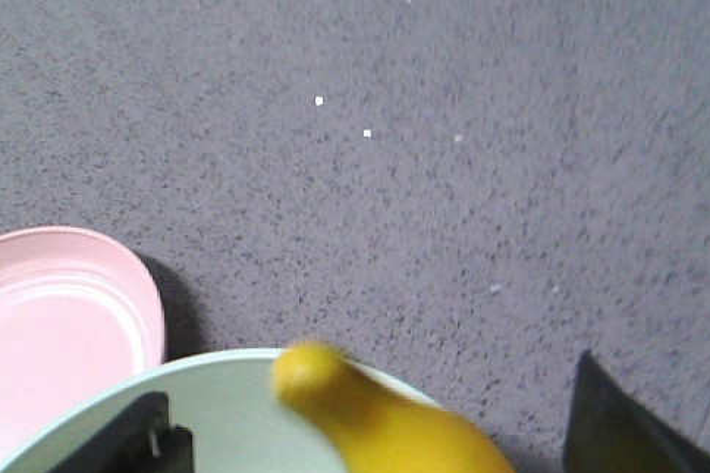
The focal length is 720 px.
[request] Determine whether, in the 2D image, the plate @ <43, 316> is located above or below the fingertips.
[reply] above
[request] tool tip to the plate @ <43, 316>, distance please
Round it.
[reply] 31 centimeters
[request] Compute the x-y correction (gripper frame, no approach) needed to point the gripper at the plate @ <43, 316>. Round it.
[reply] left by 17 centimeters and down by 10 centimeters
